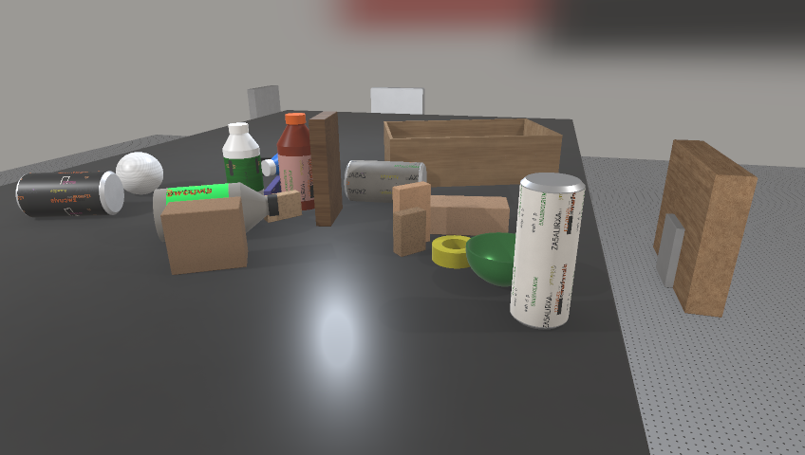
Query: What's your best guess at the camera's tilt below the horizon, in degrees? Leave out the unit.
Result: 21
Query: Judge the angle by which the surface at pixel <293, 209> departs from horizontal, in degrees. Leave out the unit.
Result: 90
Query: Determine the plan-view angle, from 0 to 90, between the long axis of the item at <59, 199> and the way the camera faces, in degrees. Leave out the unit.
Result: 86
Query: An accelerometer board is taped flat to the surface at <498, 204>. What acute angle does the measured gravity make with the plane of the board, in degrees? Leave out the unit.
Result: 89
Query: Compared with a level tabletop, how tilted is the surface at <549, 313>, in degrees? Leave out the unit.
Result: 90
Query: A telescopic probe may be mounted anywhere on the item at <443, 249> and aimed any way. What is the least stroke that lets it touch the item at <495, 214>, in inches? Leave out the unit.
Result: 2
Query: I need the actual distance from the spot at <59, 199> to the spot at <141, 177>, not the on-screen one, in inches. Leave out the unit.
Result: 5
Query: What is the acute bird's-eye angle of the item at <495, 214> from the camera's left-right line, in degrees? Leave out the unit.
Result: 6
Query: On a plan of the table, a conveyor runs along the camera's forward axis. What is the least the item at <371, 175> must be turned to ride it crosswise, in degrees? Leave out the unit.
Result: 11
